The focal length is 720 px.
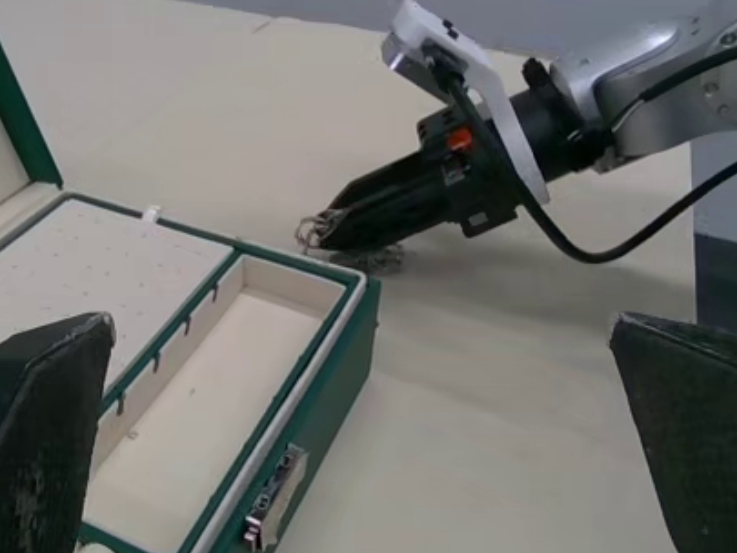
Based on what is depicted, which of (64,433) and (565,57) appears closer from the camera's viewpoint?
(64,433)

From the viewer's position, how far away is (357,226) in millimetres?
376

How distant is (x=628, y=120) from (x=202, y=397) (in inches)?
8.78

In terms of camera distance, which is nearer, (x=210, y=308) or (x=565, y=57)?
(x=210, y=308)

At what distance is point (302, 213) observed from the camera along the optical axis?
440 mm

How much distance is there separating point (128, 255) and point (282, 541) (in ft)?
0.447

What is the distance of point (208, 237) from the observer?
0.320 meters

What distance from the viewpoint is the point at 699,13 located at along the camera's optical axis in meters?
0.328

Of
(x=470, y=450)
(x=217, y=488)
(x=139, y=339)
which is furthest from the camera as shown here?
(x=470, y=450)

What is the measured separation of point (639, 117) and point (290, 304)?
0.177 m

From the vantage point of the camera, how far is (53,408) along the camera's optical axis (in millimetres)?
77

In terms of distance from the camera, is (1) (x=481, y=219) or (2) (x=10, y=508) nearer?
(2) (x=10, y=508)

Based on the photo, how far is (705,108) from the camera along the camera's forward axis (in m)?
0.322

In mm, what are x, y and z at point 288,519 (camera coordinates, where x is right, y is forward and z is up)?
(-31, 272, -92)

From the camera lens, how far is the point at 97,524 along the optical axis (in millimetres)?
205

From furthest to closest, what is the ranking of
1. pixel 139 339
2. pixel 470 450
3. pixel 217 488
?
pixel 470 450 → pixel 139 339 → pixel 217 488

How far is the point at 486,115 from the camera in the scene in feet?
1.083

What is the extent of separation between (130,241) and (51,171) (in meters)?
0.069

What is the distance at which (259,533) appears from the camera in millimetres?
218

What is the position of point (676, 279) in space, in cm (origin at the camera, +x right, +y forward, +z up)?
(17.1, 41.7, -0.1)

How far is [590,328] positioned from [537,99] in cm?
12.2

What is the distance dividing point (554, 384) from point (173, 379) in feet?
0.594

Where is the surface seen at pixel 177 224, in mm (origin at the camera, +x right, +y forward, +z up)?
(-89, 326, 24)
